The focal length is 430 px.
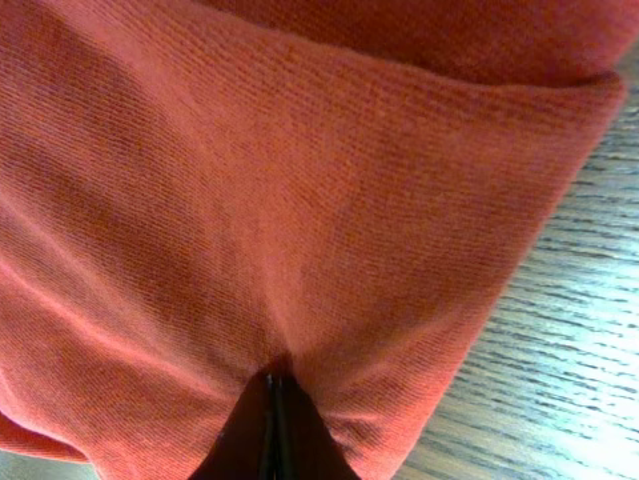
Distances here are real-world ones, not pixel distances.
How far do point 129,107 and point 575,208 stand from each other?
0.072m

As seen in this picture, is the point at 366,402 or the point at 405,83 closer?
the point at 405,83

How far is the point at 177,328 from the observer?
0.086 metres

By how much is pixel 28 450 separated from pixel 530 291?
0.506 ft

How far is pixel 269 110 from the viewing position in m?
0.065

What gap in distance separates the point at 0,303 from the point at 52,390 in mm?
26

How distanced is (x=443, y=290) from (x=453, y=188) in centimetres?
1.8

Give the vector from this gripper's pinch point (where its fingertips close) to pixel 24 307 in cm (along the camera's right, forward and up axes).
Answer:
(-6.4, 0.7, 1.8)

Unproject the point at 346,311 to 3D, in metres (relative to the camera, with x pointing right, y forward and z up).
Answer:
(0.005, 0.077, -0.012)

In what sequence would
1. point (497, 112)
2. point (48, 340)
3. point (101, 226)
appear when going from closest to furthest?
point (497, 112)
point (101, 226)
point (48, 340)

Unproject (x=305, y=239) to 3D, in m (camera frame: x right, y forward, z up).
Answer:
(-0.003, 0.074, 0.000)

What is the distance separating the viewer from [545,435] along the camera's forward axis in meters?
0.089

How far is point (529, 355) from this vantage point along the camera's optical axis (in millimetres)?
82

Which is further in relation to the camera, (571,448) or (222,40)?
(571,448)

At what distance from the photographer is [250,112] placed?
0.066 meters

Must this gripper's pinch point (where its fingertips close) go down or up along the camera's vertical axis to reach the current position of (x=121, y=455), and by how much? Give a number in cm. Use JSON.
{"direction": "down", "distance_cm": 2.1}

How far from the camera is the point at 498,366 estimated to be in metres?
0.085

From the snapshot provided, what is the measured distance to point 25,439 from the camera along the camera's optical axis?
13.1cm

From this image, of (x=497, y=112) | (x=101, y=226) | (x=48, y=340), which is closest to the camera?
(x=497, y=112)

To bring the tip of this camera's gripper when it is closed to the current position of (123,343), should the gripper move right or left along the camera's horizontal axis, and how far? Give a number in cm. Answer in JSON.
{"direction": "left", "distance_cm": 3.5}

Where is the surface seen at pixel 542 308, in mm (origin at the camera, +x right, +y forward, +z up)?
(37, 77, -12)

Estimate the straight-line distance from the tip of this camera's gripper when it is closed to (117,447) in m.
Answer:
0.046

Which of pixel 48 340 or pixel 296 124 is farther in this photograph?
pixel 48 340

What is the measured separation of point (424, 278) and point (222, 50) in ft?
0.155

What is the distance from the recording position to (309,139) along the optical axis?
0.066m

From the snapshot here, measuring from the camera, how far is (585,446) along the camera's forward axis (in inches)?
3.42
